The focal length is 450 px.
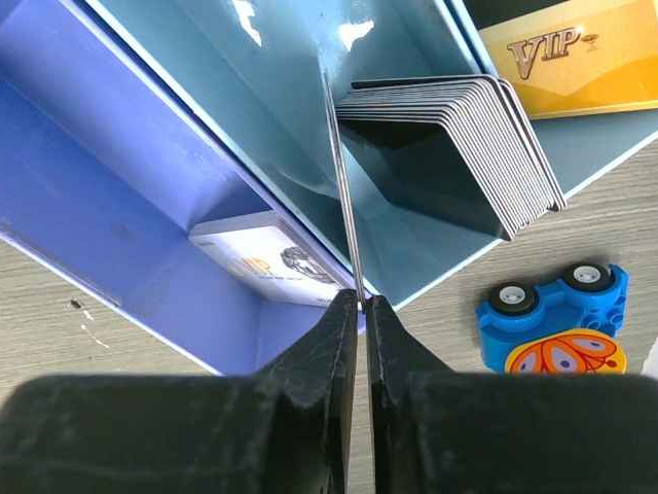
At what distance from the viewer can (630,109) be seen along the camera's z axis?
152 mm

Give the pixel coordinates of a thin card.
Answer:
(340, 185)

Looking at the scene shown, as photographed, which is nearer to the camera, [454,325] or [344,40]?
[344,40]

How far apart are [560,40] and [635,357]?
0.955ft

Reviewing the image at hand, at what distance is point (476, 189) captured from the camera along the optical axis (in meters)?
0.145

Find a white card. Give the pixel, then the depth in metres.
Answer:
[260, 257], 0.195 metres

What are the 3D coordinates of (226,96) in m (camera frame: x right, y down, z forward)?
(-0.037, -0.054, 0.164)

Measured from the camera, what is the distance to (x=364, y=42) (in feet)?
0.627

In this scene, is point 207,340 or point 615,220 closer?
point 207,340

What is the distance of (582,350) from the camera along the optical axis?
0.232m

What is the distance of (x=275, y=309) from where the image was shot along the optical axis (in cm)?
23.4

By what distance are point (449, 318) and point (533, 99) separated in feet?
0.509

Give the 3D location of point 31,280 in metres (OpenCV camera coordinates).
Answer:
(-0.153, 0.017, 0.242)

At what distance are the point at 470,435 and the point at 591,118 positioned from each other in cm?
18.2

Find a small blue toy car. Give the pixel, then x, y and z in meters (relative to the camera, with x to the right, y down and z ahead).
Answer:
[548,298], at (0.133, 0.031, 0.257)

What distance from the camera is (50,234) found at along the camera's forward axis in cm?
16.2

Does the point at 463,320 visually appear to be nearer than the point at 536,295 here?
No

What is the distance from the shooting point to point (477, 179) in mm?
140

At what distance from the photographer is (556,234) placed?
25.6 centimetres

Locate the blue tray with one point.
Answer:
(56, 113)

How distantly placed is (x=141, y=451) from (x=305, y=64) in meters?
0.187
